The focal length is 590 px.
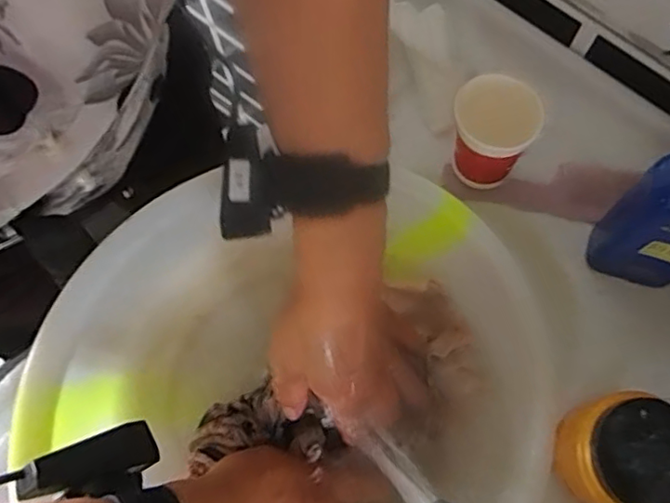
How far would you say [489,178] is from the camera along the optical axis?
0.51 m

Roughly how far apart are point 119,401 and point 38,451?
10.2 centimetres

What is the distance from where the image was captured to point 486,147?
1.502ft

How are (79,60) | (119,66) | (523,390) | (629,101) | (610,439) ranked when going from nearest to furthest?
(79,60)
(119,66)
(610,439)
(523,390)
(629,101)

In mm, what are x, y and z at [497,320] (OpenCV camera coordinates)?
(133, 56, 469)

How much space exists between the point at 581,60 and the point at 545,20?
0.05m

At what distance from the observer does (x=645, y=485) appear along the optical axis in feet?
1.19

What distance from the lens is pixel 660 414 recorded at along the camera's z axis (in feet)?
1.24

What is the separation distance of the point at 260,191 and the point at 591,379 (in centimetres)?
30.0

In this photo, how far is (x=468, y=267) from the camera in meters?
0.47

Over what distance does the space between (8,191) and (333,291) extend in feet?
0.59

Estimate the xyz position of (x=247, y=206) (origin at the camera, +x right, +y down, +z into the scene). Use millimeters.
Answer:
(-52, -27, 368)

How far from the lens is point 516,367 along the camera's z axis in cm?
46.0

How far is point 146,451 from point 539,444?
280 mm

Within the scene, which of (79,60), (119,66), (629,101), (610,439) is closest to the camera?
(79,60)

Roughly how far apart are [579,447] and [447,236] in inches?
7.10

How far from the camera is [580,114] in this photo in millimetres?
524

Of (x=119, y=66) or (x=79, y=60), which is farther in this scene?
(x=119, y=66)

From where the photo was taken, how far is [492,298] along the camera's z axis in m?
0.47

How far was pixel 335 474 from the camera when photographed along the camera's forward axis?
18.22 inches

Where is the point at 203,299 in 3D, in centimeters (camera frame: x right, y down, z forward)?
(-10.5, 3.9, 49.9)

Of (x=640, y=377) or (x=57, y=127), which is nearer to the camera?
(x=57, y=127)

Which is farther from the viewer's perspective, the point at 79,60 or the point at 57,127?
the point at 57,127
